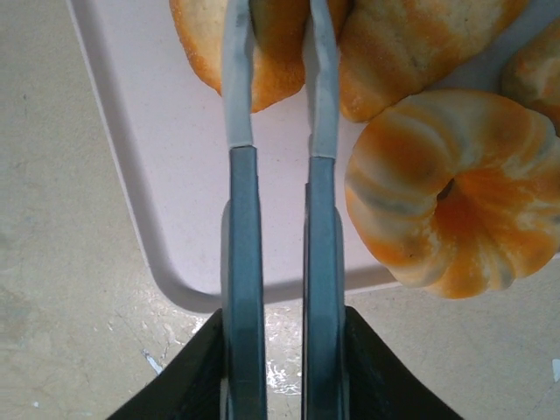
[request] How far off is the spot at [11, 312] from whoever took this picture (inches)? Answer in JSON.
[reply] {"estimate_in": 9.7}
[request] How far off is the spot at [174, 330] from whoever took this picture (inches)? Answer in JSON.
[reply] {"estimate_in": 8.9}
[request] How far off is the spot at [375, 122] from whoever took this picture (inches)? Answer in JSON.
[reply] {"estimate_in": 5.8}
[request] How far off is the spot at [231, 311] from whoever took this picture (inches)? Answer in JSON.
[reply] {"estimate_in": 3.0}
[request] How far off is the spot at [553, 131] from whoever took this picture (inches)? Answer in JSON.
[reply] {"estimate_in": 4.9}
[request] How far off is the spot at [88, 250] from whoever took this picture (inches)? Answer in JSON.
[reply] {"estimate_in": 9.0}
